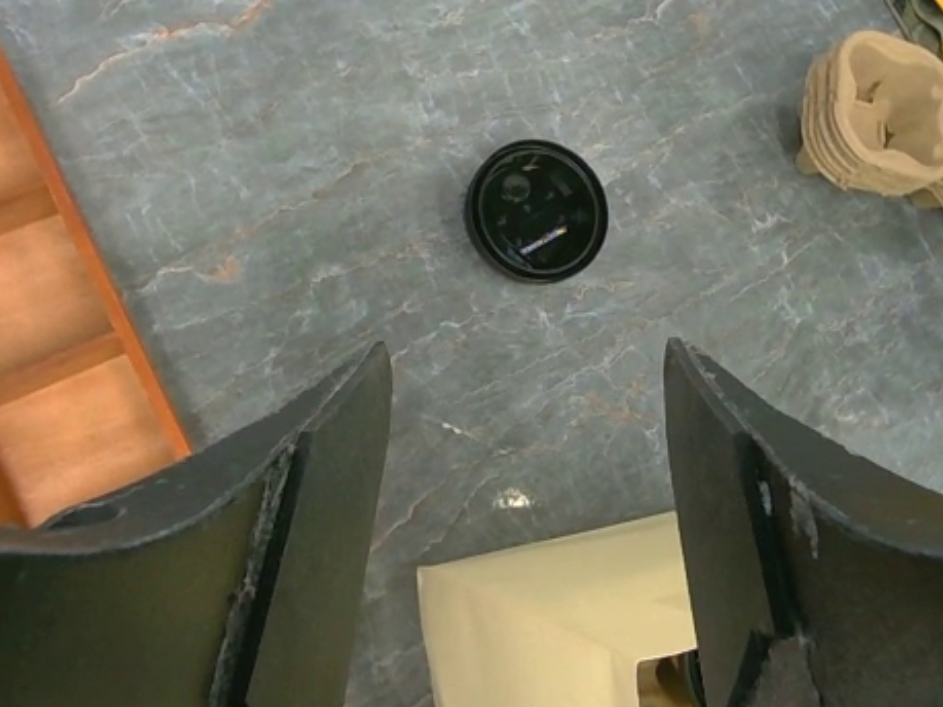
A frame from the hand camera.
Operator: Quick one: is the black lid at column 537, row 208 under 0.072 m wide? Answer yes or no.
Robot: No
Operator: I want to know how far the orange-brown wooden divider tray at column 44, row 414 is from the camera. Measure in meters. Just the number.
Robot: 0.406
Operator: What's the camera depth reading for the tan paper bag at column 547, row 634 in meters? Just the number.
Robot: 0.258
